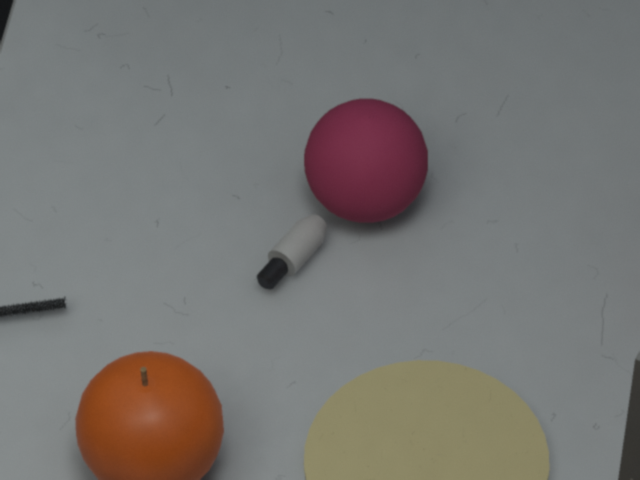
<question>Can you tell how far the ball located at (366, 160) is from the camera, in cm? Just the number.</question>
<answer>109.1</answer>
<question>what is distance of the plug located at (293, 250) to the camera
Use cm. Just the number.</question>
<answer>110.4</answer>
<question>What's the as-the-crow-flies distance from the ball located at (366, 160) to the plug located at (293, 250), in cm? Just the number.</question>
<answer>5.3</answer>
